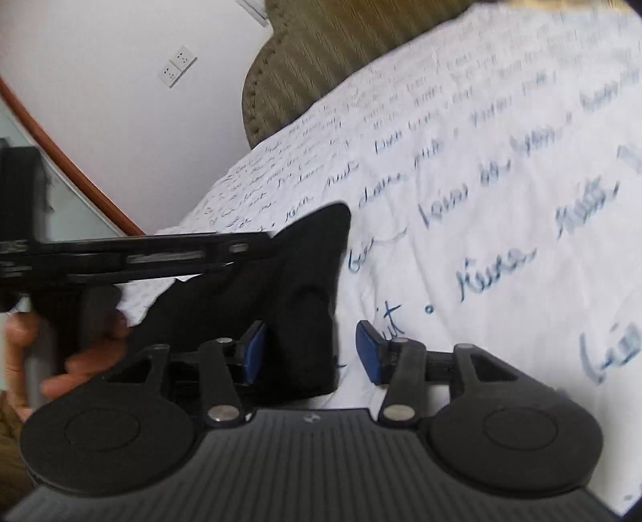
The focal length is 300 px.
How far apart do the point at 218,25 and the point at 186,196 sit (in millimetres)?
761

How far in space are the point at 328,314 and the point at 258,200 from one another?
13.63 inches

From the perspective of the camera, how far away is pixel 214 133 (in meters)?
1.060

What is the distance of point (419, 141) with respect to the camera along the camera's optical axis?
0.759 ft

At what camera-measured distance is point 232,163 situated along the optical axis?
1.141 meters

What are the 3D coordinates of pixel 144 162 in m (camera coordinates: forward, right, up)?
(1.149, -0.772, 0.454)

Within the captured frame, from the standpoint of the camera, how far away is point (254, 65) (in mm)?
868

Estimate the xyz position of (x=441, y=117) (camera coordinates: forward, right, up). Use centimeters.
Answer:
(23.5, 11.7, 13.4)

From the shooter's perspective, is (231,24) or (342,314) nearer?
(342,314)

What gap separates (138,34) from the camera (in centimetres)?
77.3

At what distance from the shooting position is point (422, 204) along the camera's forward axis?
175 millimetres

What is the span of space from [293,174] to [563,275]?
0.385 metres

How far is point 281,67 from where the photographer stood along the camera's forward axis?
34.03 inches

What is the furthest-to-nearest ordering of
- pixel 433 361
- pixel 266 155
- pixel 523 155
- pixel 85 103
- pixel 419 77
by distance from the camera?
pixel 85 103 > pixel 266 155 > pixel 419 77 > pixel 523 155 > pixel 433 361

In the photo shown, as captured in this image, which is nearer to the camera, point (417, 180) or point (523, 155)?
point (523, 155)

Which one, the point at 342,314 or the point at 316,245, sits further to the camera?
the point at 316,245

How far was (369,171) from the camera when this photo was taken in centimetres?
25.5

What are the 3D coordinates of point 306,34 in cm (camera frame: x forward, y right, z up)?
(78.1, -2.7, 75.5)

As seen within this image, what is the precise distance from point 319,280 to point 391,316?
0.151ft

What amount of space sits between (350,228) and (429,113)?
16.1 centimetres

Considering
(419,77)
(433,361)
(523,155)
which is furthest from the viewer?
(419,77)

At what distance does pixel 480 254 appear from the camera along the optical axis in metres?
0.123

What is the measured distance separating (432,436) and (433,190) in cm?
16.0
